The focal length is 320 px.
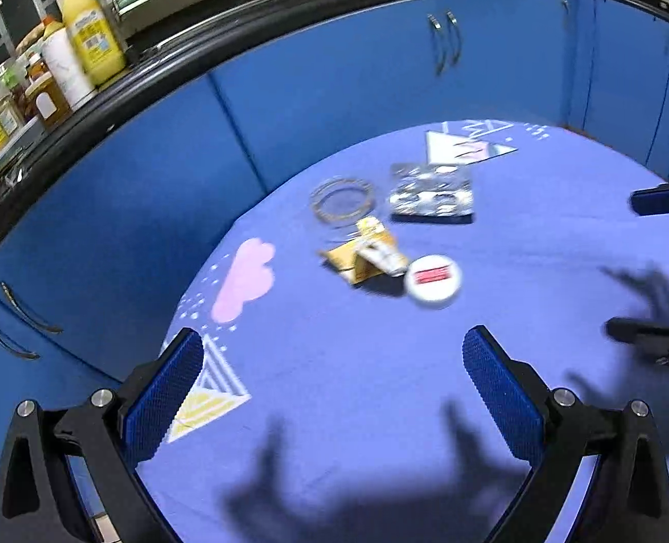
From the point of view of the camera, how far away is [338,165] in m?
0.33

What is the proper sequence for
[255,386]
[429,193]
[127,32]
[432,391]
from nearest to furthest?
[432,391]
[255,386]
[429,193]
[127,32]

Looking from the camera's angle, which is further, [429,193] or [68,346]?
[68,346]

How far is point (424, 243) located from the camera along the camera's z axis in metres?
0.24

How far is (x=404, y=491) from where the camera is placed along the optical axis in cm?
14.5

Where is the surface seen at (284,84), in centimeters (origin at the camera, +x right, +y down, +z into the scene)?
(-5.8, -21.3, 31.5)

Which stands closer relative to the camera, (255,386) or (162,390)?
(162,390)

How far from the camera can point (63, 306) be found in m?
0.28

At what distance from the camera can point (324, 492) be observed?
154 mm

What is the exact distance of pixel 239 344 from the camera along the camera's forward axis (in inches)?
8.97

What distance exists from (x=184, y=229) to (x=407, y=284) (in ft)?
0.89

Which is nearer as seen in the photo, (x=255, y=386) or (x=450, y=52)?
(x=255, y=386)

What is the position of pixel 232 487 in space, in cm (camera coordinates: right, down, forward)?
(-6.5, 14.2, 16.3)

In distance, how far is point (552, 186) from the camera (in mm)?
247

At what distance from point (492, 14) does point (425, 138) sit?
1.444ft

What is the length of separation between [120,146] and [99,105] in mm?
51

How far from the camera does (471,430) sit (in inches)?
6.18

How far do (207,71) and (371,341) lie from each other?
0.30 metres

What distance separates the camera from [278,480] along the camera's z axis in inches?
6.41

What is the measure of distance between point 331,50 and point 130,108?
241 mm

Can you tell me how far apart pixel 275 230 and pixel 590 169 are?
0.34m

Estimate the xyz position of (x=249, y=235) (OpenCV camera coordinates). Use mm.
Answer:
(-82, -34, 296)

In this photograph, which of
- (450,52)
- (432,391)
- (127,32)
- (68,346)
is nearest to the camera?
(432,391)
